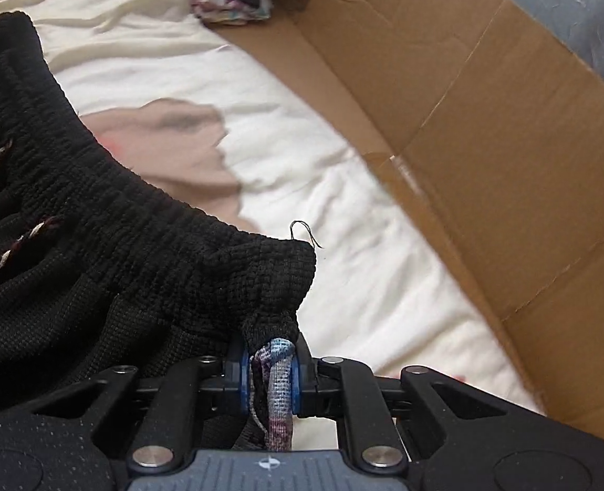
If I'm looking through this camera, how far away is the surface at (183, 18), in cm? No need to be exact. 42
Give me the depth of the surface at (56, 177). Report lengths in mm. 158
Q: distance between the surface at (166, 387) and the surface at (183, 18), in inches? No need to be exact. 19
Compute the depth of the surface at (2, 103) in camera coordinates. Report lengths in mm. 175
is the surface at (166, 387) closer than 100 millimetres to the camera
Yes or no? yes
